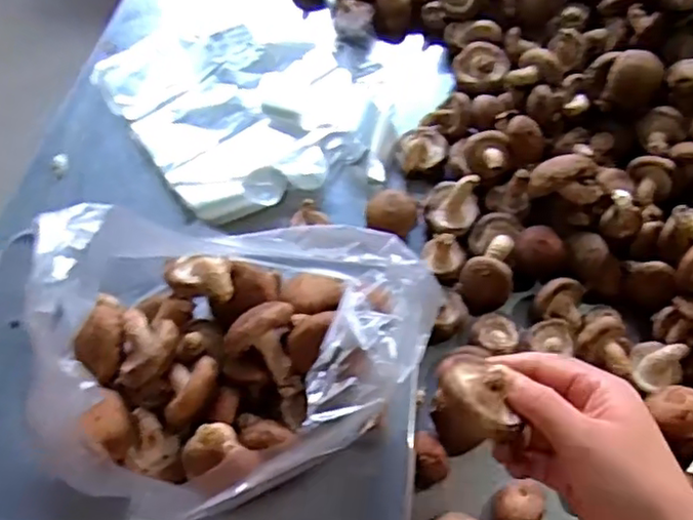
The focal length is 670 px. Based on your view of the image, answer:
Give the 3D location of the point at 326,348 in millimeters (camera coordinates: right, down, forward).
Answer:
(-11, 52, 393)

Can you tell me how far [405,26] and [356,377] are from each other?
0.511 metres

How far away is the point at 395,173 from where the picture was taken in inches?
27.03

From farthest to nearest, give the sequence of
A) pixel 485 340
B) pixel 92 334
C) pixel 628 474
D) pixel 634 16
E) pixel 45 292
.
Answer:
pixel 634 16 → pixel 485 340 → pixel 92 334 → pixel 628 474 → pixel 45 292

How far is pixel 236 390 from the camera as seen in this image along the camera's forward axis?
44.2 cm

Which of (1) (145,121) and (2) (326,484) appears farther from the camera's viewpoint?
(1) (145,121)

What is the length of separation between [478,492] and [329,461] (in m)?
0.148

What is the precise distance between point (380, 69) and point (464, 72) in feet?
0.306

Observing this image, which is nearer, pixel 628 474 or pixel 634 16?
pixel 628 474

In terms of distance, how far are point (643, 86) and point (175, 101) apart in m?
0.460

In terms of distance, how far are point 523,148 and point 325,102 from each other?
205mm

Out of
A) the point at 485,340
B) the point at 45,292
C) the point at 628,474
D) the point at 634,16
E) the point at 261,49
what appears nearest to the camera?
the point at 45,292

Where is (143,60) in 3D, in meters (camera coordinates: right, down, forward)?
(-0.214, -0.211, 0.726)

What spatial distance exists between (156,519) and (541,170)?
43.6cm

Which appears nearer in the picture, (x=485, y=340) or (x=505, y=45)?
(x=485, y=340)

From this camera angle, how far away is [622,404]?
33.1 cm

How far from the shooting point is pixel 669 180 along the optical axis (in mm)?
589

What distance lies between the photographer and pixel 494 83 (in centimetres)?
69.2

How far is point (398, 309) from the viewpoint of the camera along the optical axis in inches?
17.12

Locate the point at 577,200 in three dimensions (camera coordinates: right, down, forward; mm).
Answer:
(210, -54, 600)

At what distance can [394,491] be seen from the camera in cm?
44.8

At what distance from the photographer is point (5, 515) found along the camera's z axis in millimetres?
433

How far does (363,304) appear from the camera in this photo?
428 millimetres
